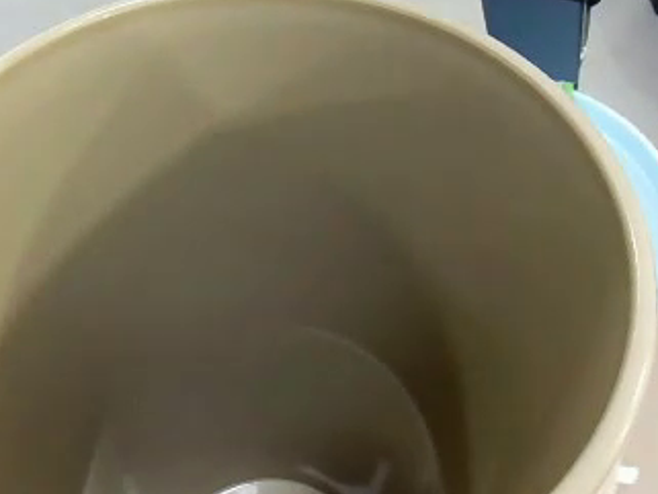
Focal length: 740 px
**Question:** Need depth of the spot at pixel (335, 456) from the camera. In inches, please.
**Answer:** 6.5 inches.

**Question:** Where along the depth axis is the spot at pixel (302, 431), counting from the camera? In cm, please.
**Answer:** 16.4 centimeters.

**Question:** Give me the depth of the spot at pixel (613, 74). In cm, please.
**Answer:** 248.2 centimeters.

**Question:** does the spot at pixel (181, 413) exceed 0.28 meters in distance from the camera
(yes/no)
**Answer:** No.

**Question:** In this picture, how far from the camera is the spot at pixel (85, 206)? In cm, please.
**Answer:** 11.9 centimeters.

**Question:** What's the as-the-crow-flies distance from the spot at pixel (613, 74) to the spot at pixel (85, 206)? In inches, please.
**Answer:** 104.8 inches.

